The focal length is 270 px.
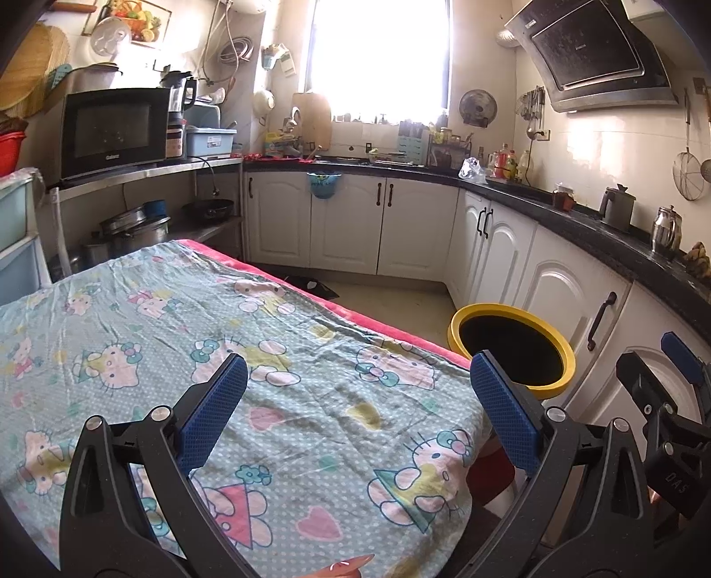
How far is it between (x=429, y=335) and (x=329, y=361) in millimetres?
1097

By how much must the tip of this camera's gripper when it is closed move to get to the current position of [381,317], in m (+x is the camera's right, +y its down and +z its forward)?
(0.138, 0.147, 1.311)

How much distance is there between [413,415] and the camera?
246 millimetres

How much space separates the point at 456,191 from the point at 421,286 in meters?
0.622

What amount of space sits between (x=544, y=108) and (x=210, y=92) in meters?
2.203

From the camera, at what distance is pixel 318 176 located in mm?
1308

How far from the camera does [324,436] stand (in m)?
0.217

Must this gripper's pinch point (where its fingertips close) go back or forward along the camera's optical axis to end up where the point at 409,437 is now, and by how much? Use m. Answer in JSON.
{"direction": "forward", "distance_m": 0.091}

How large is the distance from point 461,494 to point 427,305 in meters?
1.435

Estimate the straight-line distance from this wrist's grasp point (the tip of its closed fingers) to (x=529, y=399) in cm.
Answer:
8.3

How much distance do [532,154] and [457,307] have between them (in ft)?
3.947

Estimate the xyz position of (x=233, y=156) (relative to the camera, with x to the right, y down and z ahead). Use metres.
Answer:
(-0.724, -0.759, 1.400)

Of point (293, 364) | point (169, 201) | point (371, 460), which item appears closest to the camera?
point (371, 460)

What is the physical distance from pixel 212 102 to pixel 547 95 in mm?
2068

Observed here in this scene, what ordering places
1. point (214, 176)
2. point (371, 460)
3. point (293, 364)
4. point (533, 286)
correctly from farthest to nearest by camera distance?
1. point (214, 176)
2. point (533, 286)
3. point (293, 364)
4. point (371, 460)

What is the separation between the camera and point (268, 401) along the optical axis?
243 mm

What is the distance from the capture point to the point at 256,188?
1.489 m

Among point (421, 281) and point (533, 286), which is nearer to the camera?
point (533, 286)

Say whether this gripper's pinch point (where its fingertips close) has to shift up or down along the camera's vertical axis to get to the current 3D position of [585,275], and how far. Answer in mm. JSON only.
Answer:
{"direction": "up", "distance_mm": 51}

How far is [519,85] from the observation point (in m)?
1.415

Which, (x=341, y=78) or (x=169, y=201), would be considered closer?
(x=169, y=201)

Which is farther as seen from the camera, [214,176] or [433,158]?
[433,158]

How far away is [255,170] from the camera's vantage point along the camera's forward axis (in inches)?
56.80

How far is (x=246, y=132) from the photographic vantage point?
1581 mm

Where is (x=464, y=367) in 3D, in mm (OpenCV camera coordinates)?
(133, 103, 305)

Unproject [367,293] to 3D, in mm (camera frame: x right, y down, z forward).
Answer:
(77, 60, 1659)

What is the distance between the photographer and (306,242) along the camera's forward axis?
5.313 ft
